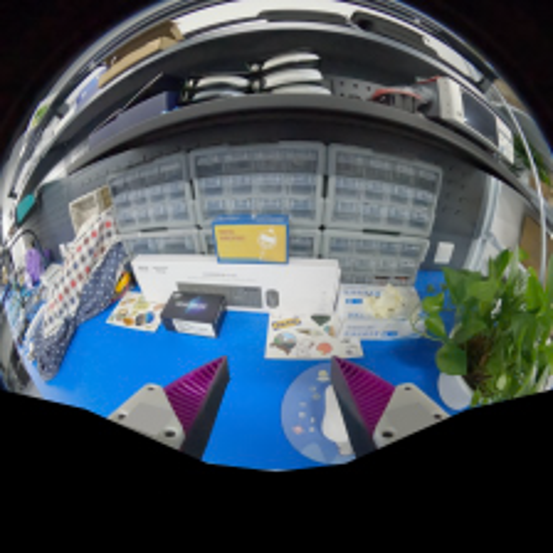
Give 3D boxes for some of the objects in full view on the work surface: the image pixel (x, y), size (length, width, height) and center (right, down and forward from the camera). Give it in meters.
small black box: [198, 314], [0.151, 0.088, 0.054], [-0.193, 0.096, 0.481] m

